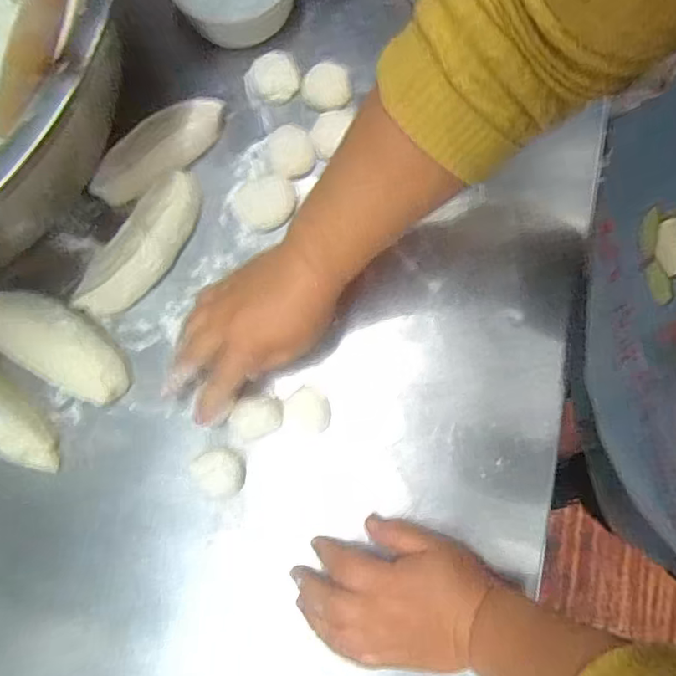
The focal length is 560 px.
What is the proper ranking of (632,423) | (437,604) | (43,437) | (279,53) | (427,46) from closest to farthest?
(632,423) → (427,46) → (437,604) → (43,437) → (279,53)

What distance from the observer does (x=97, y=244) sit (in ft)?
1.569

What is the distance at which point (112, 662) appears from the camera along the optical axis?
16.58 inches

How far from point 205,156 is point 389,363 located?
0.799 ft

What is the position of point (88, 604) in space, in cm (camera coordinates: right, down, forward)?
(-19.4, 20.7, 43.1)

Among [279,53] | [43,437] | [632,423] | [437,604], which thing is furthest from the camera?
[279,53]

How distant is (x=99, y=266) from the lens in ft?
1.513

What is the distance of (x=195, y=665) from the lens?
41.7 cm

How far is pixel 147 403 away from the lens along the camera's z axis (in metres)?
0.455

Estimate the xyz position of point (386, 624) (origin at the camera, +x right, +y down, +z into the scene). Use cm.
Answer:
(3.3, 19.4, 37.7)

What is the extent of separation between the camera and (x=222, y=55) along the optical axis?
532 millimetres

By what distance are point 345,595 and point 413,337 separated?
0.658 feet

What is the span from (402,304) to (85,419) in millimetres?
276

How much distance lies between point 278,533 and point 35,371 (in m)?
0.232

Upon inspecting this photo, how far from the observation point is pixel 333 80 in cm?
49.9

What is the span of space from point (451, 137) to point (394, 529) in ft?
0.897

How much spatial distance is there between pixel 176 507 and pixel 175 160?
0.290 m

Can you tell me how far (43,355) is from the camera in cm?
43.2

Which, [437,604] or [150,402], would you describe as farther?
[150,402]

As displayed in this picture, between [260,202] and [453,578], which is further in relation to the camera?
[260,202]

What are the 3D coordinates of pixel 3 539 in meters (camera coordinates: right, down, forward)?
(-0.262, 0.158, 0.436)

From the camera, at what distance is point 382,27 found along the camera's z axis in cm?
50.7

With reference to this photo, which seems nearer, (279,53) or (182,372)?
(182,372)
